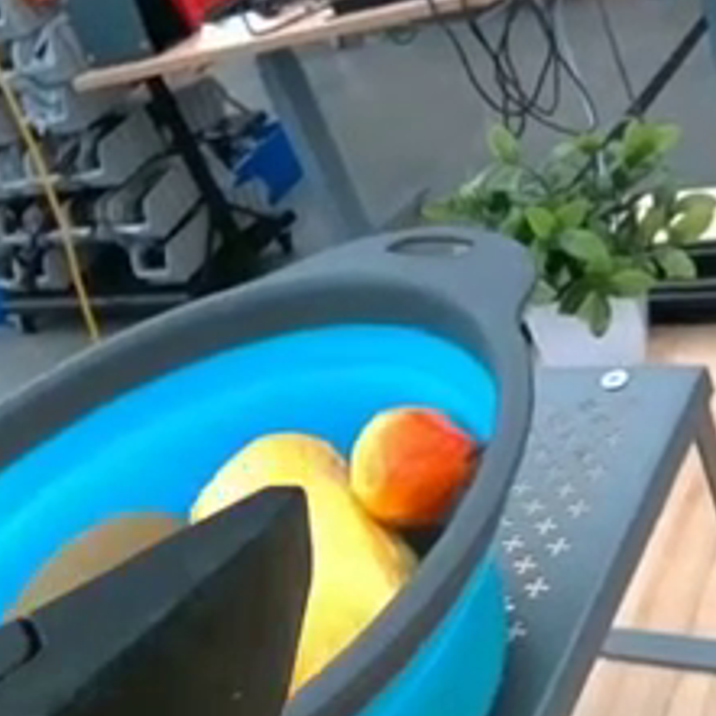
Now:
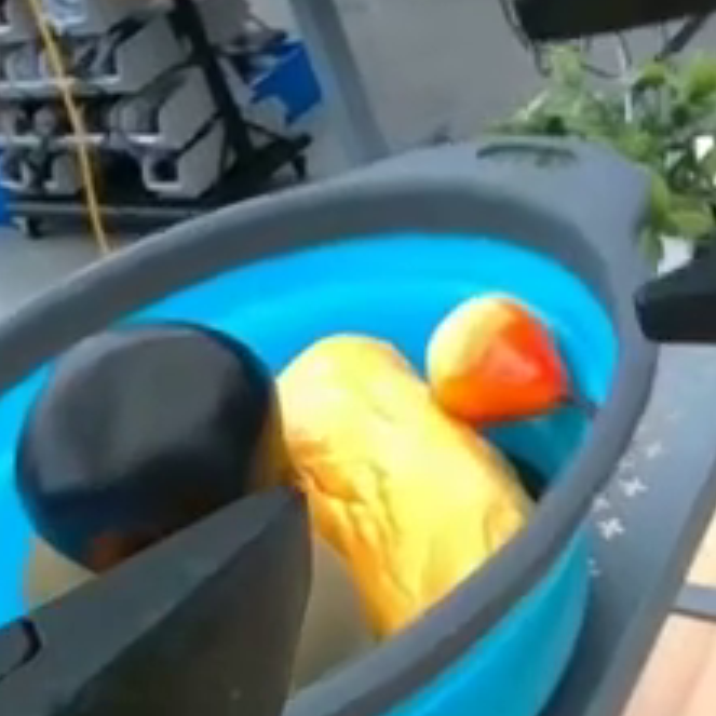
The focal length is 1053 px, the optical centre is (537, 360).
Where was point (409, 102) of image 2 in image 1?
[388, 172]
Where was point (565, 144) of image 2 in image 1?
[468, 231]
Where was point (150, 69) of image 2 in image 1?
[133, 161]
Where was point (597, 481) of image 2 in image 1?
[473, 549]
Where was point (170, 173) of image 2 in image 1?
[158, 260]
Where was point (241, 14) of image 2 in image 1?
[219, 100]
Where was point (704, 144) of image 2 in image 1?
[645, 204]
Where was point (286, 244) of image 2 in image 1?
[222, 343]
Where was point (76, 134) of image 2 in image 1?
[62, 229]
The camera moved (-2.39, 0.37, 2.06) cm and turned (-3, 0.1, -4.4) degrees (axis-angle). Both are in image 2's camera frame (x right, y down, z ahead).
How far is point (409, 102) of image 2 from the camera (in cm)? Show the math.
Same point in image 1: (388, 172)
Lens distortion: small
Corrected for the turn = (388, 172) rotated by (3, -0.1, 4.4) degrees = (402, 103)
Parallax in x = 402 − 409 = -7 px, too small to triangulate
Estimated depth ≈ 327.2 cm
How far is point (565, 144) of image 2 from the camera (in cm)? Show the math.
Same point in image 1: (468, 231)
Lens distortion: small
Corrected for the turn = (468, 231) rotated by (3, -0.1, 4.4) degrees = (478, 170)
Parallax in x = 478 − 565 = -87 px
Pixels from centre = 478 − 537 = -59 px
Depth = (focal length × move right − pixels from centre × move ahead) / parallax = (1053 × (-2.39) − (-59) × 2.06) / (-87) = (-2516.67 − (-121.54)) / (-87) = -2395.13 / (-87) = 27.5 cm
